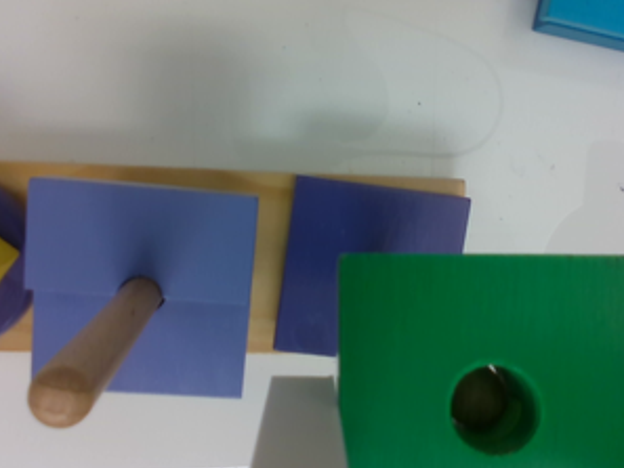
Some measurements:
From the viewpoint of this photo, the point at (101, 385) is 14 cm away.
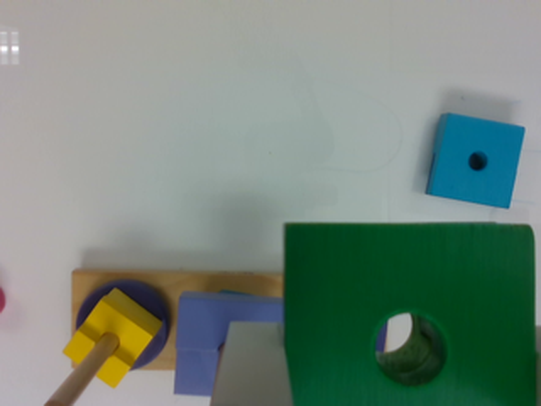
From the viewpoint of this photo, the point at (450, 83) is 46 cm away.
